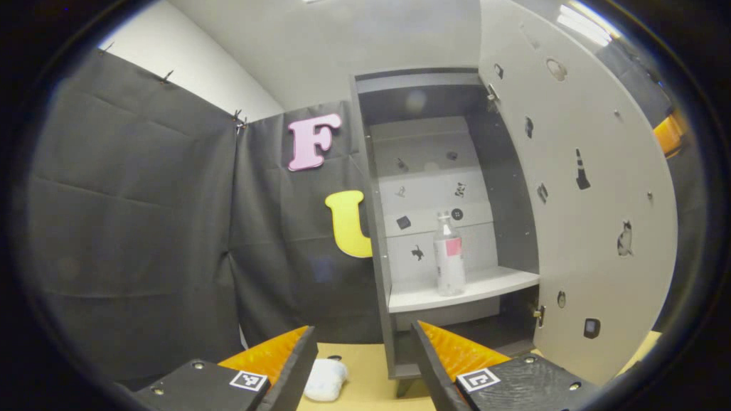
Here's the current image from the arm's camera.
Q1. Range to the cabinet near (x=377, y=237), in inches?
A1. 17.5 inches

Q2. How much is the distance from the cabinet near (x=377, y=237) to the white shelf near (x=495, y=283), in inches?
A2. 13.2 inches

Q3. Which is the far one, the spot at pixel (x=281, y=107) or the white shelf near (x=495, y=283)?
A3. the spot at pixel (x=281, y=107)

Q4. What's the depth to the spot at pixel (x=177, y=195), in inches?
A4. 30.5 inches

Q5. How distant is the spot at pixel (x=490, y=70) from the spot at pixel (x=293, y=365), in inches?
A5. 28.4 inches

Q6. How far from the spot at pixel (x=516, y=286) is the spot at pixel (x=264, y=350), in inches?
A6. 20.8 inches

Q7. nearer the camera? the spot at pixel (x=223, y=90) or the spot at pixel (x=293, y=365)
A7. the spot at pixel (x=293, y=365)

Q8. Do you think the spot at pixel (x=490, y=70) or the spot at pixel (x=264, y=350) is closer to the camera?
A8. the spot at pixel (x=264, y=350)

